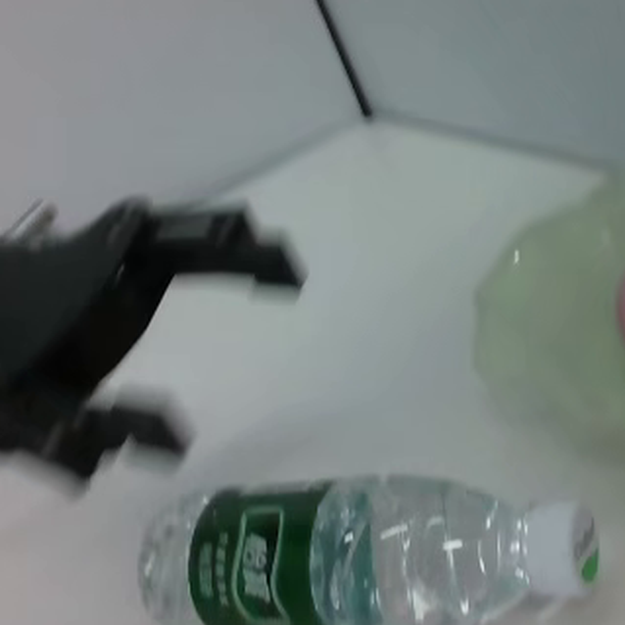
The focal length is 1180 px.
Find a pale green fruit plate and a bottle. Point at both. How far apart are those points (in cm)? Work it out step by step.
Pale green fruit plate: pixel (545, 310), depth: about 57.3 cm
Bottle: pixel (361, 557), depth: about 43.2 cm
Difference across the image: about 10.8 cm
Depth difference = 57.3 - 43.2 = 14.1 cm
Straight-line distance = sqrt(difference across the image^2 + depth difference^2) = sqrt(10.8^2 + 14.1^2) = 17.8 cm
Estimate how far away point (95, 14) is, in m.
0.87
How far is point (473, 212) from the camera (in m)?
0.77
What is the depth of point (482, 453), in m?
0.54
